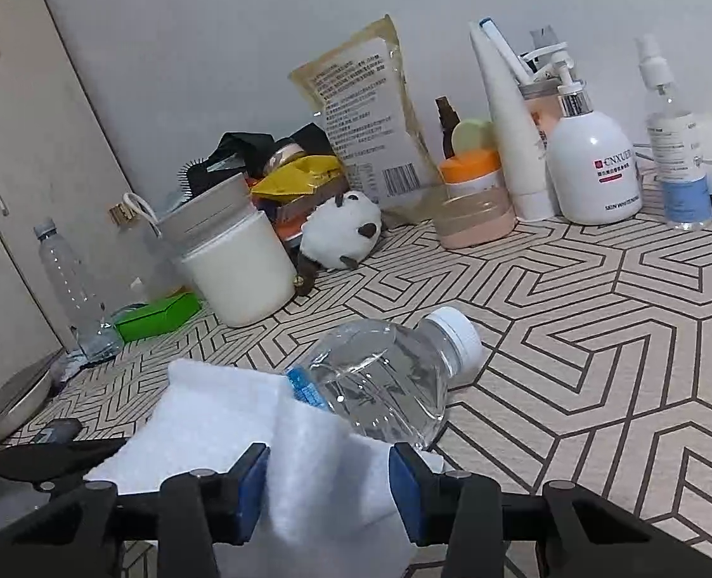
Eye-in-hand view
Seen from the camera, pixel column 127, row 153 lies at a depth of 110 centimetres.
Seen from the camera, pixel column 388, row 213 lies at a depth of 52 centimetres.
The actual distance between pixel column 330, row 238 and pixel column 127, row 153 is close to 91 centimetres.
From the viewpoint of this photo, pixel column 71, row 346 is 100 centimetres away.
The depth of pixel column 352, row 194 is 46 centimetres.
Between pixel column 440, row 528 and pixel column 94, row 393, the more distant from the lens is pixel column 94, row 393.
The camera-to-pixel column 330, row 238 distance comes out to 46 centimetres.
